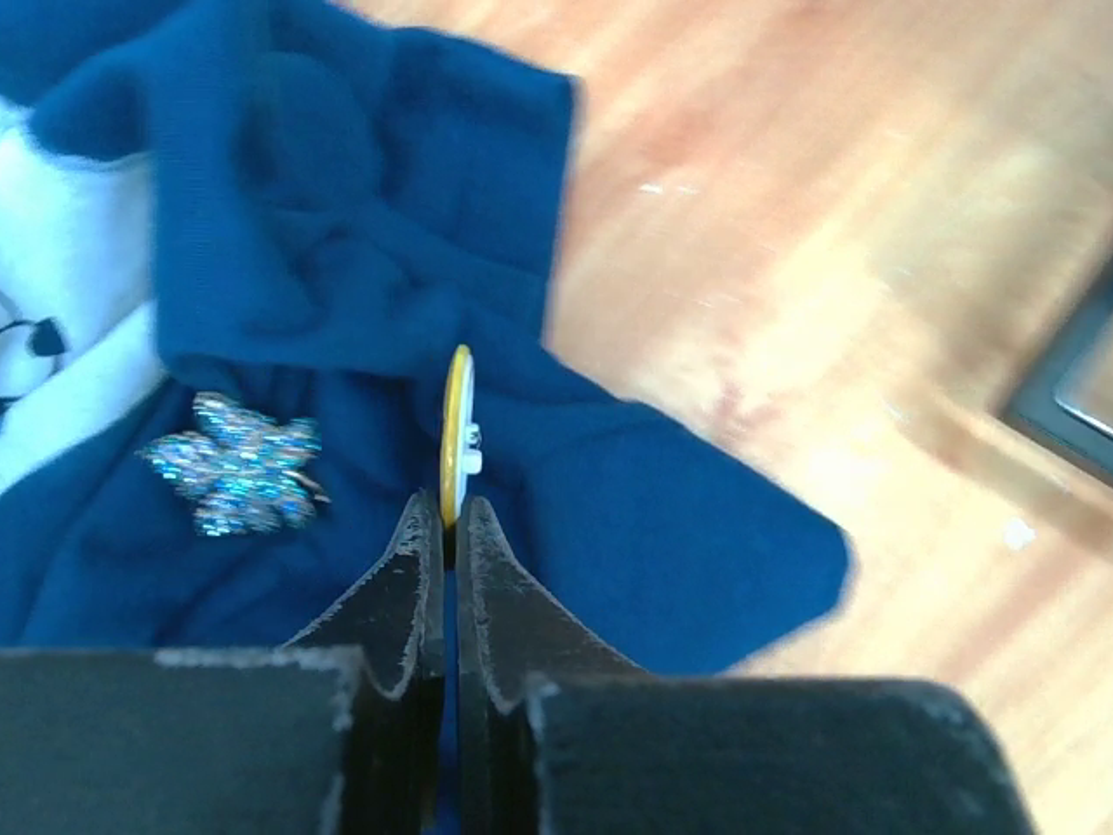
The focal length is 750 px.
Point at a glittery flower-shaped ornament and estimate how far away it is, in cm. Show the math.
Pixel: (232, 480)
Opposite edges: (153, 469), (318, 454)
Size in the image = √((318 - 153)² + (469 - 454)²) = 166 px
Actual size ≈ 3.8 cm
Distance from the camera = focal length × actual size / size in the image = 750 × 3.8 / 166 = 17.2 cm
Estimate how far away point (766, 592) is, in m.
0.159
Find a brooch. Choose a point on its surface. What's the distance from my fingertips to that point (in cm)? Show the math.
Where the fingertips would meet: pixel (453, 513), depth ≈ 14.9 cm
Brooch: pixel (458, 418), depth ≈ 13.5 cm
Forward = object depth - fingertip depth = 13.5 - 14.9 = -1.4 cm
Right of the fingertips ≈ 0.1 cm
Down from the fingertips ≈ -1.9 cm
Distance = √(forward² + right² + down²) = √((-1.4)² + 0.1² + (-1.9)²) = 2.4 cm
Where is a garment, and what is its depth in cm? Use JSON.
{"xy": [303, 192], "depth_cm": 14.7}
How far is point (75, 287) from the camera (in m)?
0.151
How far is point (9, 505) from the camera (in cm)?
16.8
